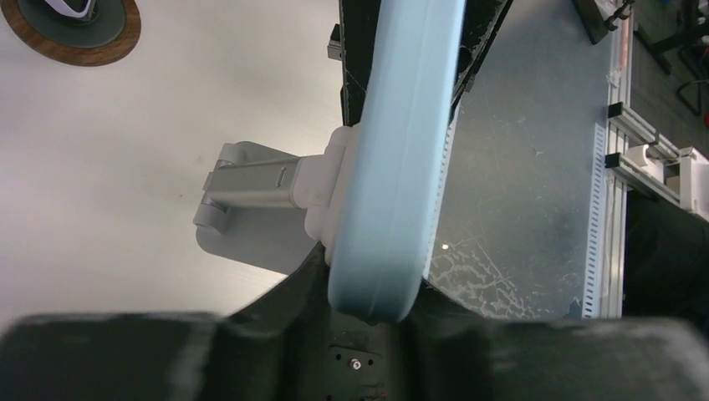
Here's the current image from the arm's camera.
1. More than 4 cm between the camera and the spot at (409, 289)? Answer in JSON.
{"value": true}
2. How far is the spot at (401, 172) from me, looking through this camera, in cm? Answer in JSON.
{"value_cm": 7.3}
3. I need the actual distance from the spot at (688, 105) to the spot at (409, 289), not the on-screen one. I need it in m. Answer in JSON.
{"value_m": 3.965}
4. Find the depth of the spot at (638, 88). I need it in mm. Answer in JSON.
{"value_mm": 2497}
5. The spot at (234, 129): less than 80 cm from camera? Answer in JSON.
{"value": true}
